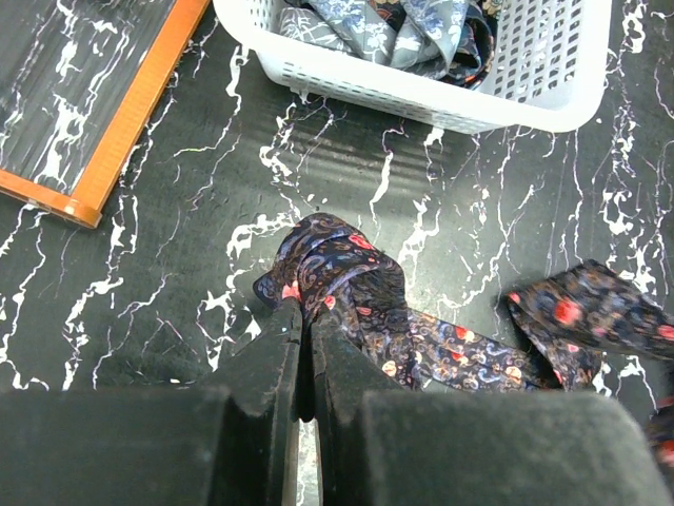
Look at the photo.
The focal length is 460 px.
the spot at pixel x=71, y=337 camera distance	312 millimeters.
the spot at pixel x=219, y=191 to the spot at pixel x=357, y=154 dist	118 millimeters.
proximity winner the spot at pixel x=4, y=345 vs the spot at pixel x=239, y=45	The spot at pixel x=4, y=345.
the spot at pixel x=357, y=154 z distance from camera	382 millimeters.
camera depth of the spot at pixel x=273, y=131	369 millimeters.
